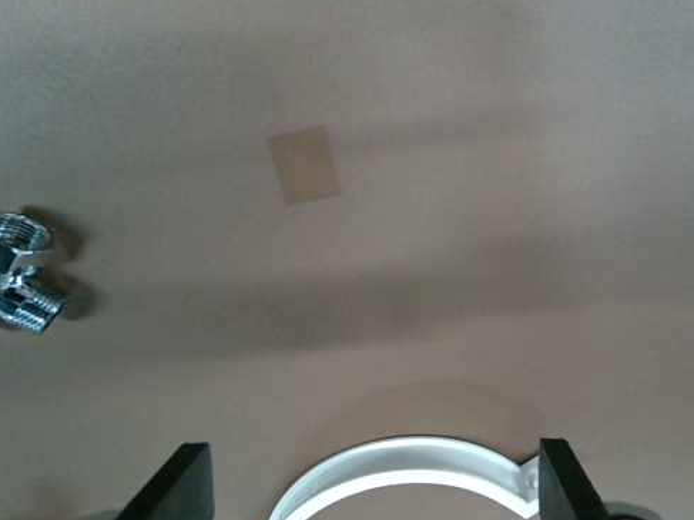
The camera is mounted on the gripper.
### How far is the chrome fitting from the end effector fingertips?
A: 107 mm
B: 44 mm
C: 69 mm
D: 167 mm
D: 167 mm

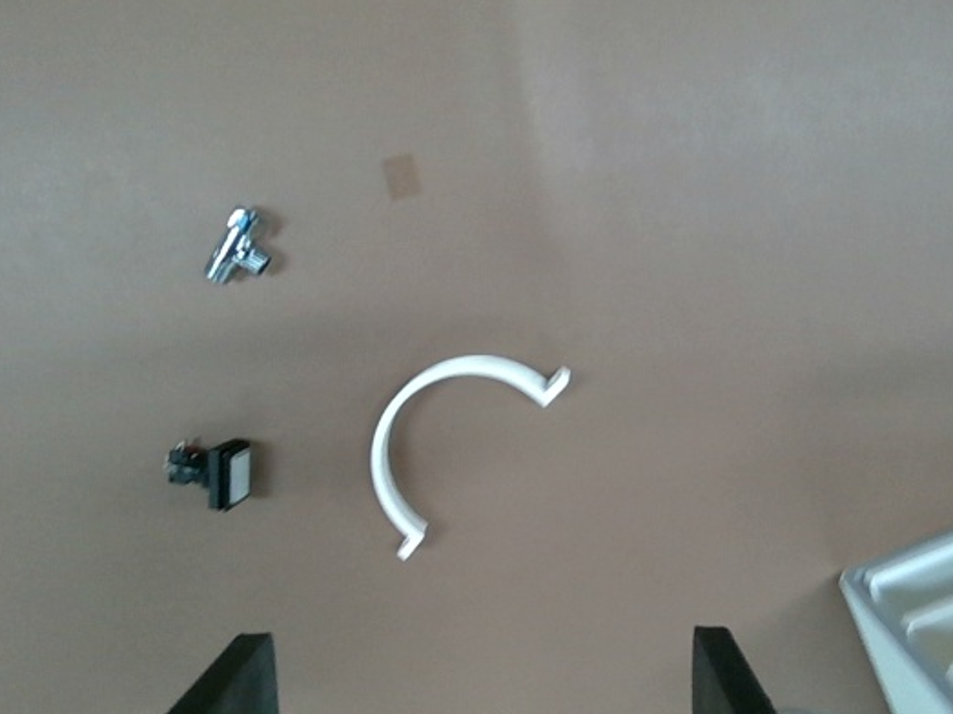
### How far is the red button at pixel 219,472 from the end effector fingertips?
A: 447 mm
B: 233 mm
A: 447 mm

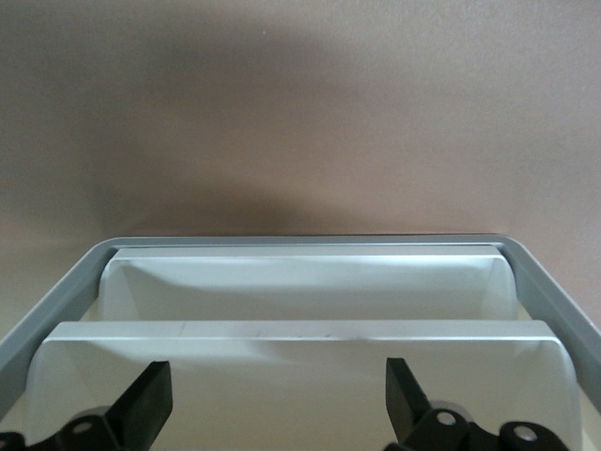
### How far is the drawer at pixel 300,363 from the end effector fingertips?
16 mm

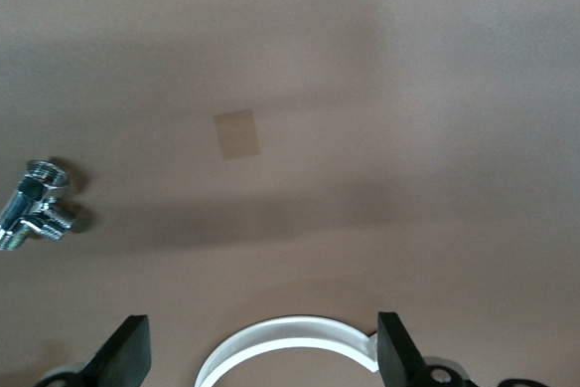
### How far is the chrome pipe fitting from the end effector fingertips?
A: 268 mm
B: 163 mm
B: 163 mm

